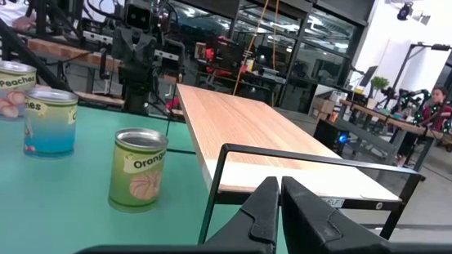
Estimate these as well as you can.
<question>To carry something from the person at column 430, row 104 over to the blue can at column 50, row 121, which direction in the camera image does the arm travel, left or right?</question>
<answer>left</answer>
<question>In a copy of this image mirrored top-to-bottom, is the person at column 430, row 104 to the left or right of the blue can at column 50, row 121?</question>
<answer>right</answer>
